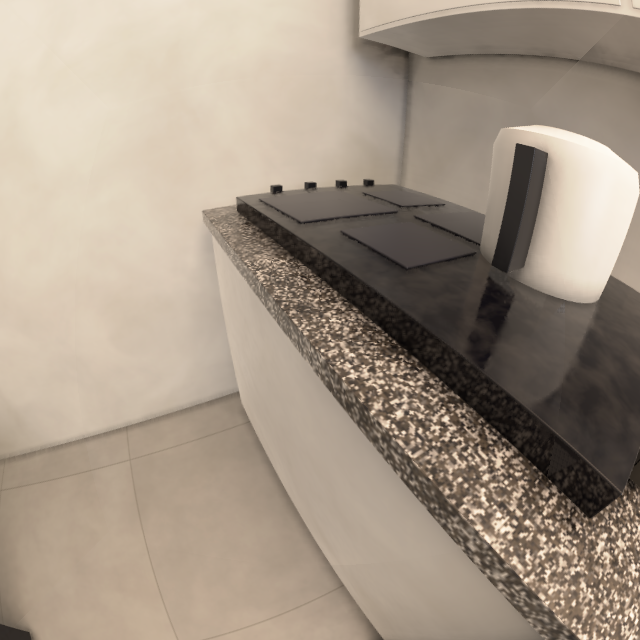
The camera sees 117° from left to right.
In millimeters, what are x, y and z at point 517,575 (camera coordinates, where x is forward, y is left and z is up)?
(138, -142, -184)

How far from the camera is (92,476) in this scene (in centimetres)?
97.6

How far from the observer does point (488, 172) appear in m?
0.903

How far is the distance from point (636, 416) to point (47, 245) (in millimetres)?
1366

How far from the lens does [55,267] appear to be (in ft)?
2.537

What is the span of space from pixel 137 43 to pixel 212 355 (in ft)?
4.023

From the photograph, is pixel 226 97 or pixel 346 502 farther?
pixel 226 97

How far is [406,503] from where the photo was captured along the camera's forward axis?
29.6 cm

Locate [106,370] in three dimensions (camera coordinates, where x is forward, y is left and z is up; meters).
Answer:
(1.053, 0.866, -0.205)

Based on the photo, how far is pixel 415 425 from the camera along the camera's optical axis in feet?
0.867

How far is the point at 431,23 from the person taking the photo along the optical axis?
1.780 ft

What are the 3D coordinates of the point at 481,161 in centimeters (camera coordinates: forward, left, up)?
(91.0, -57.4, 56.4)

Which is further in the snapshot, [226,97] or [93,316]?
[93,316]

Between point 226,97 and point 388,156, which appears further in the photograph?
point 388,156

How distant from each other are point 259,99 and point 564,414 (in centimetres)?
111.9

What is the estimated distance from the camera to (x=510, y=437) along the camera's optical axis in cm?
23.7

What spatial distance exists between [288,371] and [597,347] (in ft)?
1.596

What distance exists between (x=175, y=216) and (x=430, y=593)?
1.148 meters

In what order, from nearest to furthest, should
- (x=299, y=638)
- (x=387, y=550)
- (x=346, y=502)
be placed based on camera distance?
(x=387, y=550), (x=346, y=502), (x=299, y=638)

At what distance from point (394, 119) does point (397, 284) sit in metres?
1.109

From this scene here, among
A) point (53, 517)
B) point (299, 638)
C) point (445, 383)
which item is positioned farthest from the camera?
point (53, 517)

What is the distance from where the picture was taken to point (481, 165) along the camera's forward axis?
917mm

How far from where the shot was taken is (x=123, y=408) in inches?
46.30
